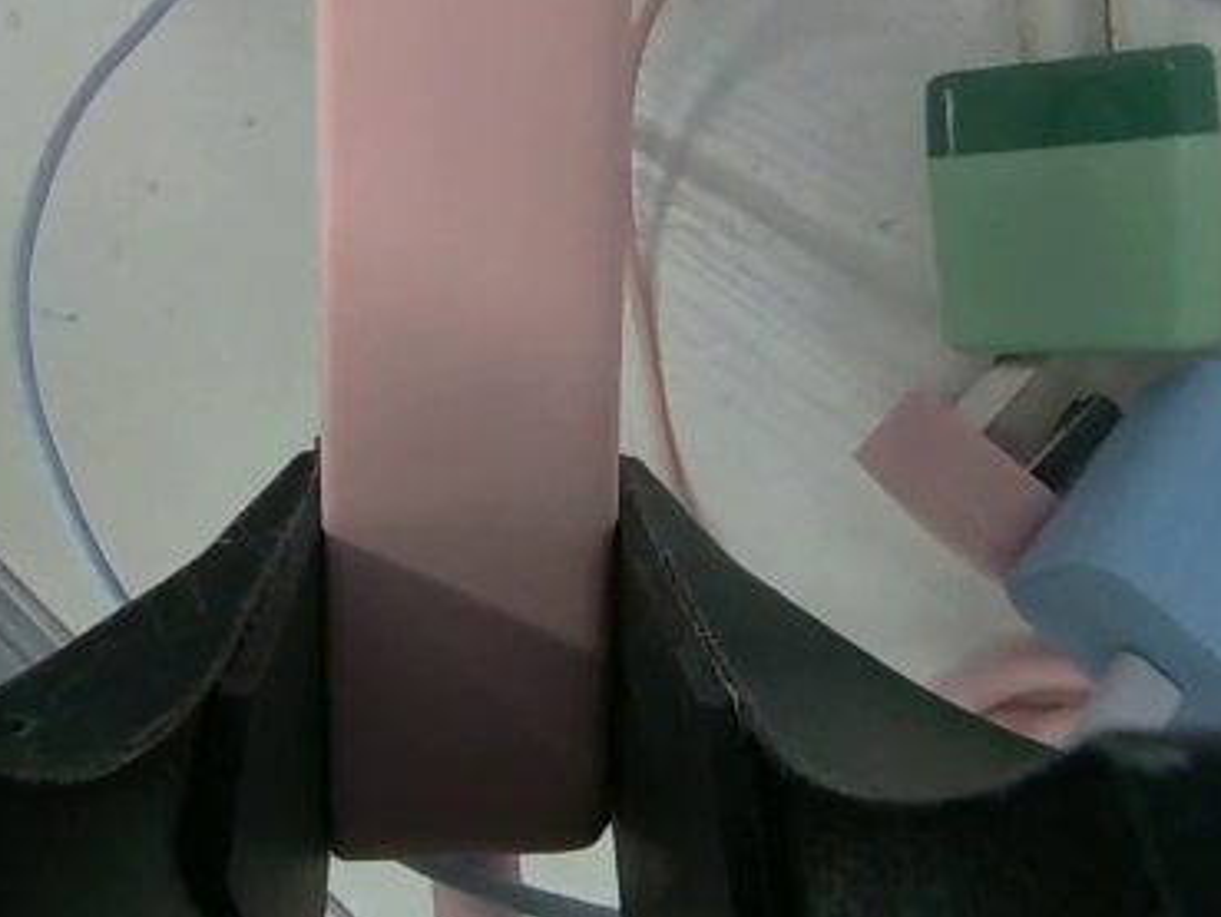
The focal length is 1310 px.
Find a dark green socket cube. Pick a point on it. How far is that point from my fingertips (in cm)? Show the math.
Where the fingertips would meet: pixel (474, 485), depth ~ 14.9 cm
Dark green socket cube: pixel (1080, 200), depth ~ 19.3 cm
Ahead = object depth - fingertip depth = 19.3 - 14.9 = 4.4 cm
Right of the fingertips ~ 9.0 cm
Down from the fingertips ~ -3.7 cm
Straight-line distance = sqrt(ahead**2 + right**2 + down**2) = sqrt(4.4**2 + 9.0**2 + (-3.7)**2) = 10.7 cm
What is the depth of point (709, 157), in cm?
25.0
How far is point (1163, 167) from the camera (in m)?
0.186
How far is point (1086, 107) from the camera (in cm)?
19.1
